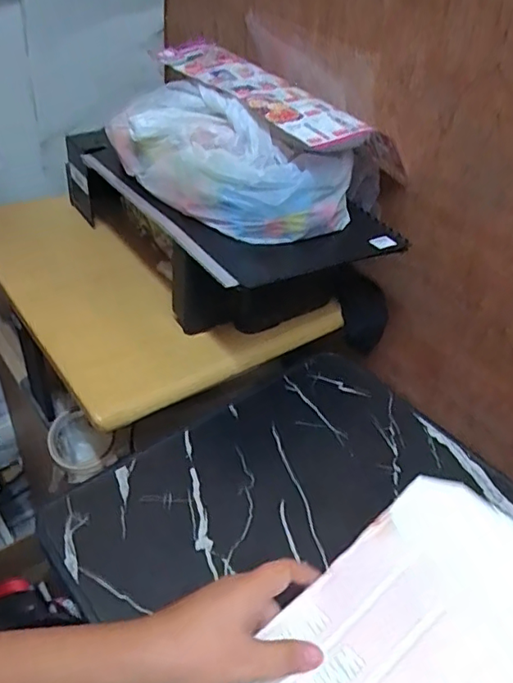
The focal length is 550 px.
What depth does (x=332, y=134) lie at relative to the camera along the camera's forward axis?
55.9cm

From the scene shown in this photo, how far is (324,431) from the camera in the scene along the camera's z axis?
0.581 m

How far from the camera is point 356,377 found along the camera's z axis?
63.5cm

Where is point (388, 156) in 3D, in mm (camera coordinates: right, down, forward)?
(158, -221, 654)

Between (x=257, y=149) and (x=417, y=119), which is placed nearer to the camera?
(x=257, y=149)

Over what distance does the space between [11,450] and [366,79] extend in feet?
2.807

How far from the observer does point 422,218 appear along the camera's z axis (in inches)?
26.47

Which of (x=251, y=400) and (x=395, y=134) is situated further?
(x=395, y=134)

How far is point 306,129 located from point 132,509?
411 mm

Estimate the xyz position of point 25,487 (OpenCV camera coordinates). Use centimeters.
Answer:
(-48.7, 30.9, 115.3)

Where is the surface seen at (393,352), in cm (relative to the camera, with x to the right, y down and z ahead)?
(19.1, 1.5, 76.1)

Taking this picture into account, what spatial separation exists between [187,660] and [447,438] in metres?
0.370

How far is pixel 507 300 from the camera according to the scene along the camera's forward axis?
62.1cm

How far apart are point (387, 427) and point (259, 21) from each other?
1.908ft

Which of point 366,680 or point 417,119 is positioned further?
point 417,119

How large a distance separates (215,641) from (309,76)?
24.54 inches

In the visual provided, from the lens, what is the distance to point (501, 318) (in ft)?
2.069

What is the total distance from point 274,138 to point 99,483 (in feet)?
1.279

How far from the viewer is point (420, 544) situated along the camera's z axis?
0.385 metres

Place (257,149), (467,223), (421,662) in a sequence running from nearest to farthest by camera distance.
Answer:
(421,662)
(257,149)
(467,223)

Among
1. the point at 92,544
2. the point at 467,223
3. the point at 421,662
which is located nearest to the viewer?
the point at 421,662

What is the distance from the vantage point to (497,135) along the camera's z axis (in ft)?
1.906

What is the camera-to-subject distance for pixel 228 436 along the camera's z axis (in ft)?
1.828
